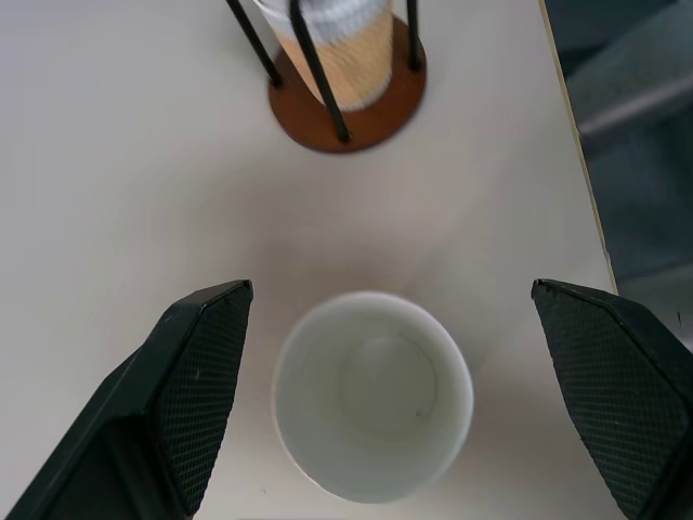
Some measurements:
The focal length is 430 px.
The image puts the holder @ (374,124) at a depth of 25.7 cm.
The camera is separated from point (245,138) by 27.5 cm.
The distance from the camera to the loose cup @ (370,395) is 22.6 cm.
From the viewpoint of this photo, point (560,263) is 23.3 cm away.
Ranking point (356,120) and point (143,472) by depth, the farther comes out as point (356,120).
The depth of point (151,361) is 6.5 cm.
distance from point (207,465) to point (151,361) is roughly 2.3 cm
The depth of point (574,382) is 8.7 cm.
